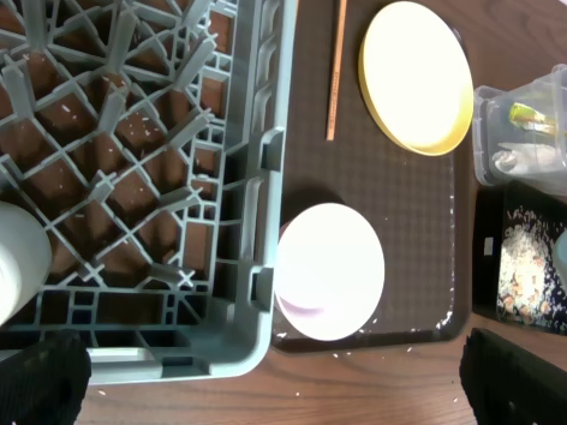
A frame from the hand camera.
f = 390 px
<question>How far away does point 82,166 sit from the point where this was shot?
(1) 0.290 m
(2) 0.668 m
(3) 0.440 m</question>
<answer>(1)</answer>
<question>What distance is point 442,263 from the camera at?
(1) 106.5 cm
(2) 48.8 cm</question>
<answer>(2)</answer>
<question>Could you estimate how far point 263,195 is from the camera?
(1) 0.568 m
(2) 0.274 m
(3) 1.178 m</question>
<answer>(2)</answer>
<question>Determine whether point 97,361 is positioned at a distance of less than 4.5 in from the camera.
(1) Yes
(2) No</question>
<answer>(2)</answer>
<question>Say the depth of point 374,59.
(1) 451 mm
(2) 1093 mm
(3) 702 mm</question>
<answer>(1)</answer>
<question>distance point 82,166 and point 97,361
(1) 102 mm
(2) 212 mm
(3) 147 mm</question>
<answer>(3)</answer>
